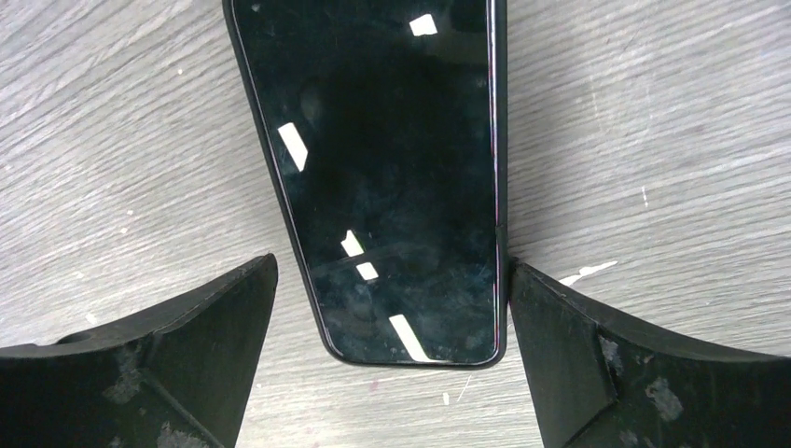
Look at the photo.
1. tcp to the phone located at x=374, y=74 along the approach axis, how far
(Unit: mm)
21 mm
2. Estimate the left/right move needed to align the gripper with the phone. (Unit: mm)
left: 3 mm
